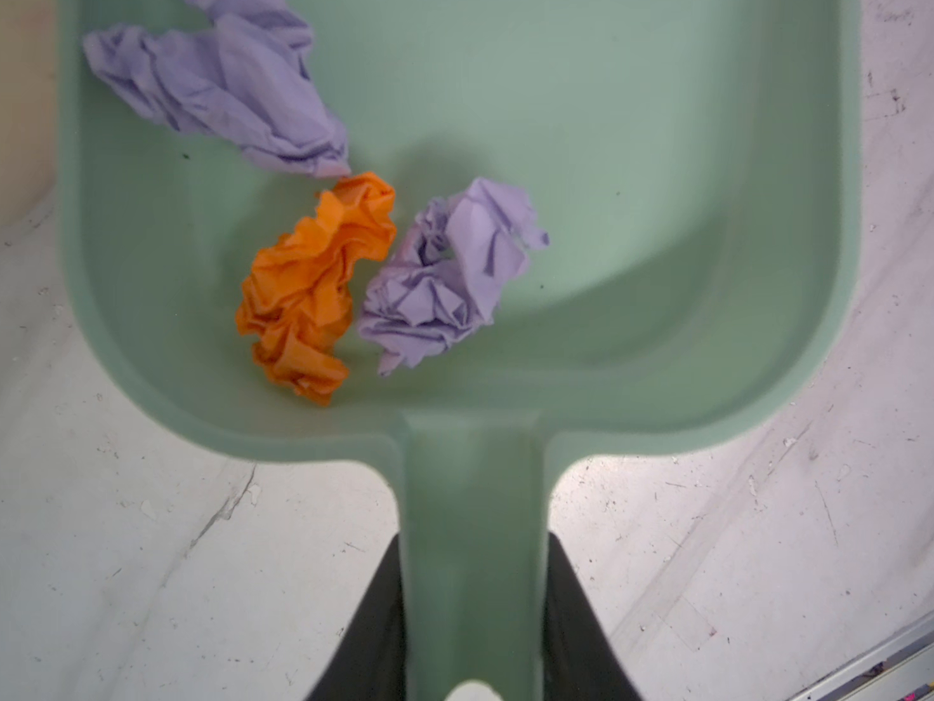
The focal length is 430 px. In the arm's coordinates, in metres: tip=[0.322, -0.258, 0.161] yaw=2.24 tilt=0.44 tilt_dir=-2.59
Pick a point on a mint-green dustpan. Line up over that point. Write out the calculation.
Mint-green dustpan: pixel (604, 138)
Spot straight below the gripper: (473, 564)
Error right in the image ≈ 0.030 m
Error up in the image ≈ 0.088 m
Image right, in the arm's axes = (cos(yaw), sin(yaw)) = (cos(2.24), sin(2.24)) = (-0.620, 0.784)
Image up, in the arm's axes = (-sin(yaw), cos(yaw)) = (-0.784, -0.620)
Move = error right * image right + error up * image up = 0.030 * (-0.620, 0.784) + 0.088 * (-0.784, -0.620) = (-0.088, -0.031) m
Target = tip + move = (0.322, -0.258) + (-0.088, -0.031) = (0.234, -0.289) m
Distance to move = sqrt((-0.088)^2 + (-0.031)^2) = 0.093 m
Lined up already (within 0.02 m)? 0.093 >= 0.02, so no
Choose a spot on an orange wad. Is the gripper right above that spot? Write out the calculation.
Orange wad: pixel (314, 284)
Spot straight below the gripper: (473, 564)
Error right in the image ≈ -0.032 m
Error up in the image ≈ 0.057 m
Image right, in the arm's axes = (cos(yaw), sin(yaw)) = (cos(2.24), sin(2.24)) = (-0.620, 0.784)
Image up, in the arm's axes = (-sin(yaw), cos(yaw)) = (-0.784, -0.620)
Move = error right * image right + error up * image up = -0.032 * (-0.620, 0.784) + 0.057 * (-0.784, -0.620) = (-0.025, -0.060) m
Target = tip + move = (0.322, -0.258) + (-0.025, -0.060) = (0.297, -0.318) m
Distance to move = sqrt((-0.025)^2 + (-0.060)^2) = 0.065 m
Lined up (within 0.02 m)? 0.065 >= 0.02, so no
